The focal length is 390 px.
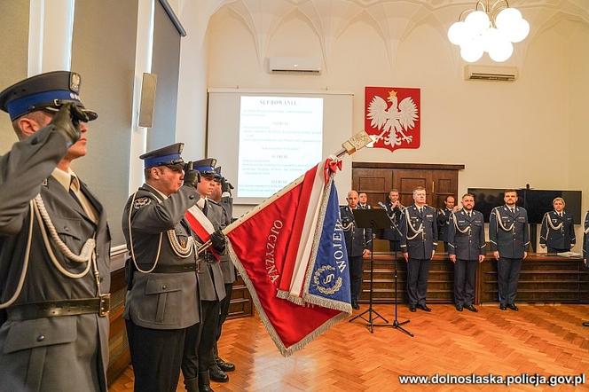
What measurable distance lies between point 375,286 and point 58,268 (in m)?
4.91

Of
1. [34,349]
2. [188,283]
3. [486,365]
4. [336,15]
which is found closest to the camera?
[34,349]

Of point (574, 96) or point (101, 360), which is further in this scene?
point (574, 96)

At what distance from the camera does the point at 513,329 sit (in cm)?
434

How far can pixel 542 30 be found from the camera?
770cm

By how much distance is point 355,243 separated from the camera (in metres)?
5.36

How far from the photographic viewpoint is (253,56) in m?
7.50

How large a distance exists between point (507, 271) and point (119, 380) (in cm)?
501

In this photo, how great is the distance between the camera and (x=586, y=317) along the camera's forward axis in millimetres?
4957

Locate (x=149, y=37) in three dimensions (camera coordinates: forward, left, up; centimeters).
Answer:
(358, 133, 146)

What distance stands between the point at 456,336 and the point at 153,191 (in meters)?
3.55

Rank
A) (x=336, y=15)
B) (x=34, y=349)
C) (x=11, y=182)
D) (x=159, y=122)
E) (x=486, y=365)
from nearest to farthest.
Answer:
(x=11, y=182), (x=34, y=349), (x=486, y=365), (x=159, y=122), (x=336, y=15)

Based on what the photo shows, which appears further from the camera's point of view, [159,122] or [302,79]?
[302,79]

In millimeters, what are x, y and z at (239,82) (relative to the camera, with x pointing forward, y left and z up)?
(7441, 1061, 2164)

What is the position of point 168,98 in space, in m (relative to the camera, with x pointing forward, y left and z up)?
(4.30, 1.40, 1.09)

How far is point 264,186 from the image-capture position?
7.16 meters

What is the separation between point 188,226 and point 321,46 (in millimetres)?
6442

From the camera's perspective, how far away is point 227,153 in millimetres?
7156

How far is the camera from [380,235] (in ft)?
22.6

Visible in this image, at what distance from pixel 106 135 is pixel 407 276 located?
420 centimetres

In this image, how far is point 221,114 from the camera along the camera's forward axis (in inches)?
283

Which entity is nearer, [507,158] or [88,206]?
[88,206]

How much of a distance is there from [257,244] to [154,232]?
0.63m
